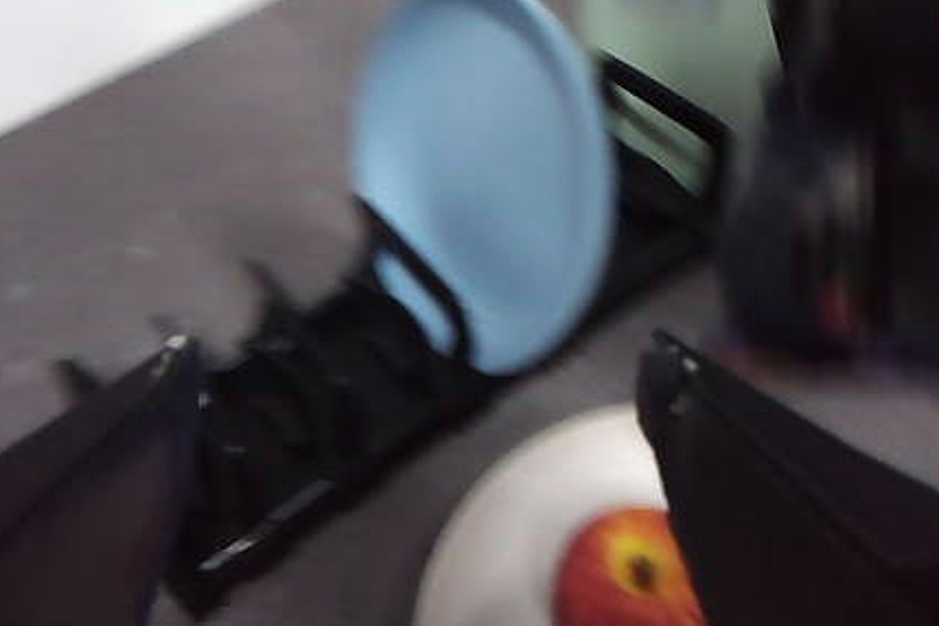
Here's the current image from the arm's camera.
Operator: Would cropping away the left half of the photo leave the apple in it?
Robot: yes
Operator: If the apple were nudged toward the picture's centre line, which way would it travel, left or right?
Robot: left
